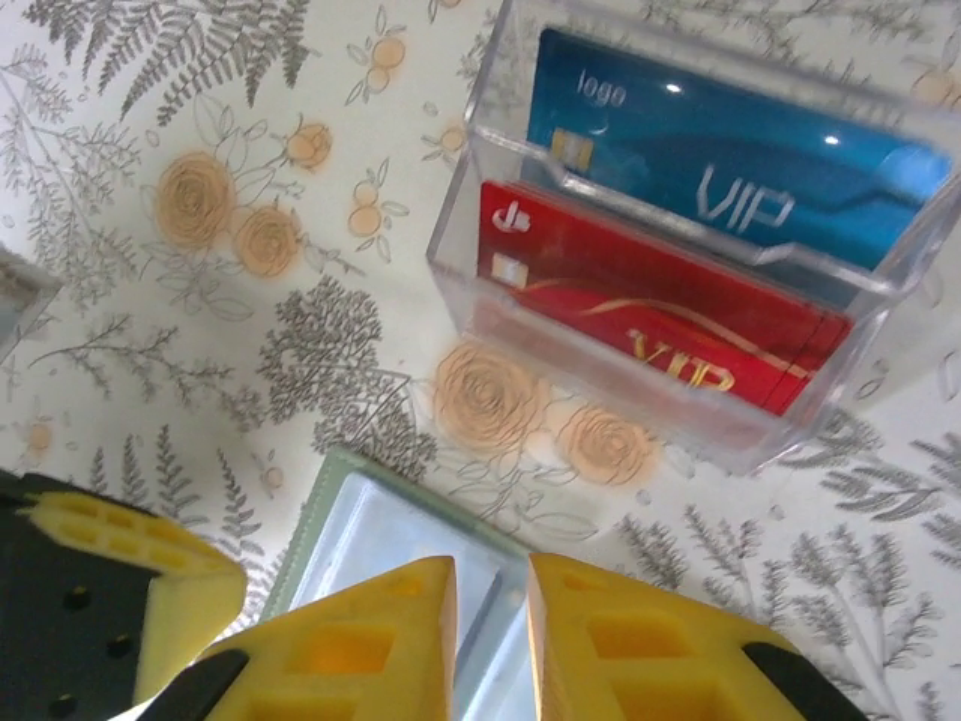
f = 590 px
> If a curtain were drawn across the photo starting from the right edge, would the red credit card at pixel [679, 311] be hidden before the centre is?
yes
> Tapping the red credit card at pixel [679, 311] on its left edge sends it which way, toward the centre or away from the centre of the image?
away from the centre
> Would the blue credit card at pixel [762, 168] get closer to the centre if the camera's view shifted right?
yes
> For the blue credit card at pixel [762, 168] to come late in a sideways sweep across the picture, which side should the sweep start on, right or left?
left
